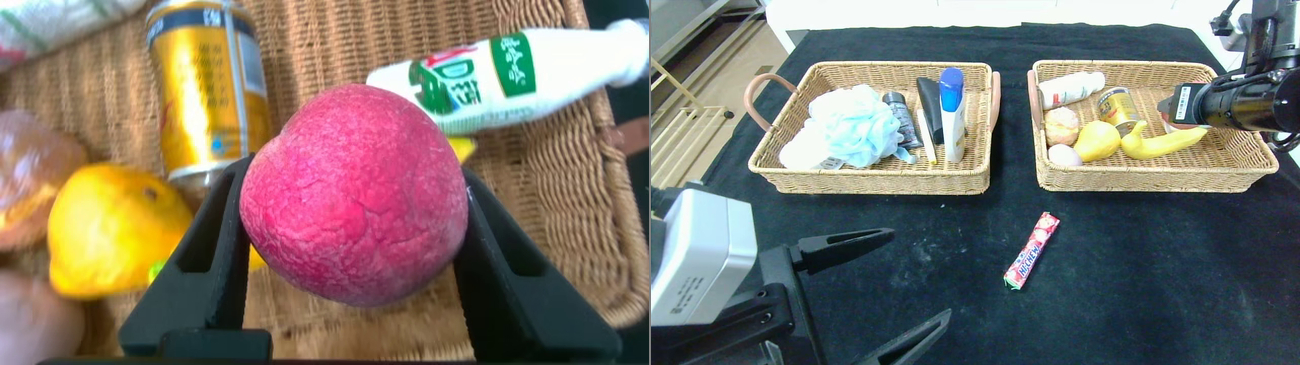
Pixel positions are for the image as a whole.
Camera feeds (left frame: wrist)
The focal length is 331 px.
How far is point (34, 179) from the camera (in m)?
0.173
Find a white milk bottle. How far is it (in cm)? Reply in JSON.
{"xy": [507, 75], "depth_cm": 17.7}
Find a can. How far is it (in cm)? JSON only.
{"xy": [208, 86], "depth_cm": 16.8}
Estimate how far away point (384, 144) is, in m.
0.084
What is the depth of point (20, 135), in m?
0.172
